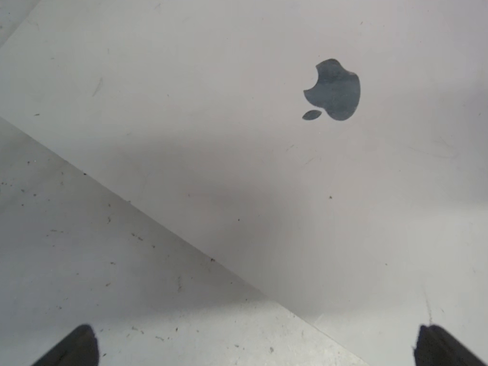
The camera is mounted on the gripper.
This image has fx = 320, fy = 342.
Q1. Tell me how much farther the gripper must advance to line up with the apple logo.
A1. 11.2 cm.

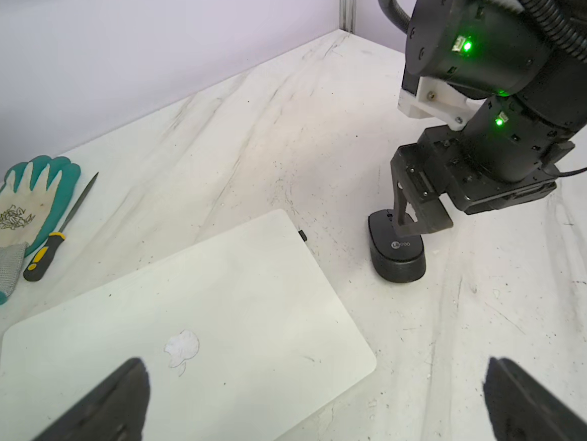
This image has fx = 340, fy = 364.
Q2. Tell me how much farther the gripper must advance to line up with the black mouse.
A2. 23.5 cm.

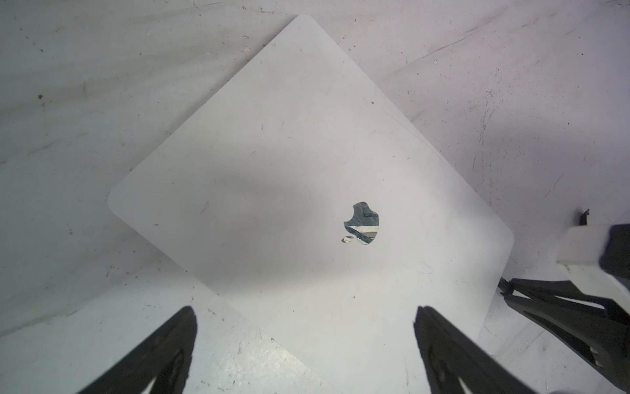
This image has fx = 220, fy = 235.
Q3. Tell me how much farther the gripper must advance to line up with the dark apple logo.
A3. 9.2 cm.

